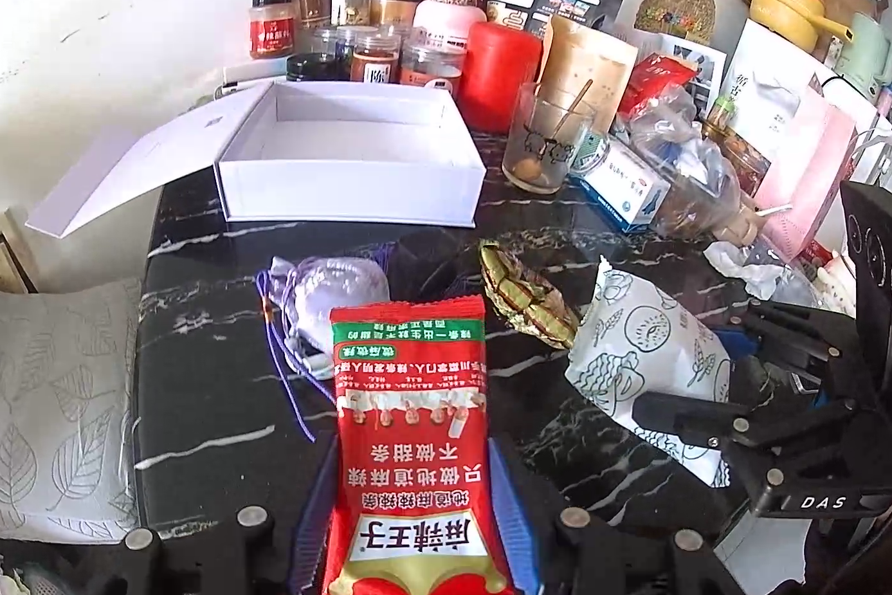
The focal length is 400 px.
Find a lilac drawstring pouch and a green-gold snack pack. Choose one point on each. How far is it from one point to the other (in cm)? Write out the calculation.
Lilac drawstring pouch: at (334, 289), depth: about 22.7 cm
Green-gold snack pack: at (523, 299), depth: about 24.0 cm
Difference across the image: about 11.5 cm
Depth difference = 24.0 - 22.7 = 1.3 cm
Total distance = sqrt(difference across the image^2 + depth difference^2) = sqrt(11.5^2 + 1.3^2) = 11.6 cm
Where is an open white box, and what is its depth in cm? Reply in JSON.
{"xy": [350, 167], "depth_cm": 29.6}
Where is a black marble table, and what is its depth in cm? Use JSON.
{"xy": [215, 383], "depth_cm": 22.7}
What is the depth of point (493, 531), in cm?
10.7
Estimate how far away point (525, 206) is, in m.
0.398
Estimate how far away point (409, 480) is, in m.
0.114
